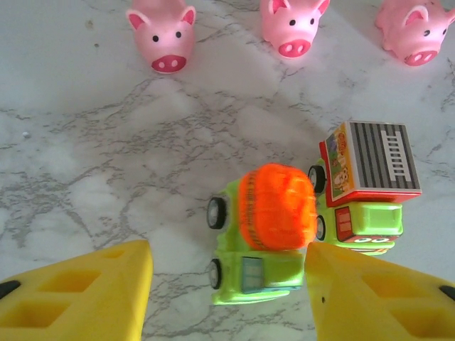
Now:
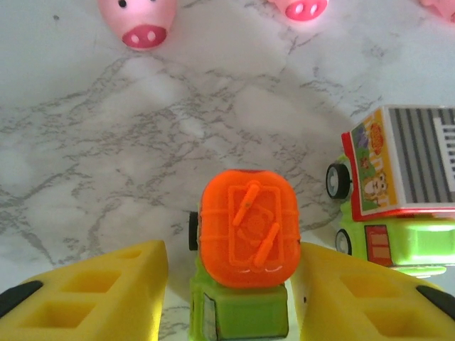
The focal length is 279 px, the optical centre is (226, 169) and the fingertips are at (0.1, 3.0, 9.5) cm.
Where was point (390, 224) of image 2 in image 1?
[351, 205]
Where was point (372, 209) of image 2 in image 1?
[339, 195]
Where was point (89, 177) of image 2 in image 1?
[120, 170]
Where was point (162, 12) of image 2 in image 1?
[184, 45]
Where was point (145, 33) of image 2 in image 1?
[170, 60]
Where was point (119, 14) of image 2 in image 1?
[151, 46]
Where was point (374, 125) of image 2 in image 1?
[340, 134]
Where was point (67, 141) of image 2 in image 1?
[104, 141]
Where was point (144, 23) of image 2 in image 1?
[170, 53]
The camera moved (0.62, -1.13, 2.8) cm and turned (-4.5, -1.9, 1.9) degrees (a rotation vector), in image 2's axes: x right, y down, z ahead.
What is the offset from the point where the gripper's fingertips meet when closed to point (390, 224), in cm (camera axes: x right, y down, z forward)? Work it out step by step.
Same point in image 1: (351, 205)
Lens distortion: small
With the camera's turn undone = (351, 205) rotated by (4.5, 1.9, -1.9) degrees = (362, 179)
Disparity in y = 179 - 224 = -45 px
Pixels from centre = 179 - 169 = 10 px
Depth = (focal length * move down - pixels from centre * move ahead) / disparity = (279 * (-1.13) - 10 * 2.8) / (-45) = (-315.27 - 28) / (-45) = -343.27 / (-45) = 7.6 cm
Right of the camera = (x - centre x) * depth / focal length = (390 - 226) * 7.6 / 279 = 4.5 cm
Down from the camera = (y - centre y) * depth / focal length = (224 - 169) * 7.6 / 279 = 1.5 cm
Offset = (right, down, depth) - fingertips = (4.5, 1.5, 7.6) - (0.1, 3.0, 9.5) = (4.4, -1.5, -1.9) cm
Between the fingers? no
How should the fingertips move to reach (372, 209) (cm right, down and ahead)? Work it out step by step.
Same point in image 1: (339, 195)
Lens distortion: small
With the camera's turn undone = (339, 195) rotated by (4.5, 1.9, -1.9) degrees = (350, 169)
Disparity in y = 169 - 209 = -40 px
Pixels from centre = 169 - 169 = 0 px
Depth = (focal length * move down - pixels from centre * move ahead) / disparity = (279 * (-1.13) - 0 * 2.8) / (-40) = (-315.27 - 0) / (-40) = -315.27 / (-40) = 7.9 cm
Right of the camera = (x - centre x) * depth / focal length = (372 - 226) * 7.9 / 279 = 4.1 cm
Down from the camera = (y - centre y) * depth / focal length = (209 - 169) * 7.9 / 279 = 1.1 cm
Offset = (right, down, depth) - fingertips = (4.1, 1.1, 7.9) - (0.1, 3.0, 9.5) = (4.0, -1.9, -1.6) cm
Between the fingers? no
